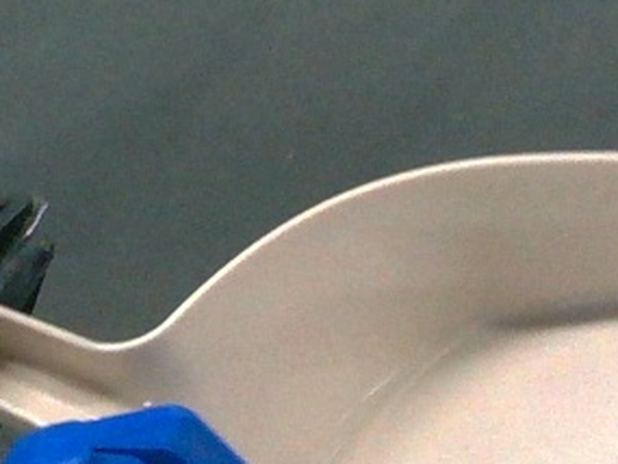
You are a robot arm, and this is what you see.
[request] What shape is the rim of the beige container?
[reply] It is a smooth, wavy curve that dips on the left and rises into a rounded arc on the right.
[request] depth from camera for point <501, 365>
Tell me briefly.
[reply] 24.5 centimeters or so.
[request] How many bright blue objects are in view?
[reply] There is one bright blue object.
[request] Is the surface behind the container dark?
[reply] Yes, it's dark grey.
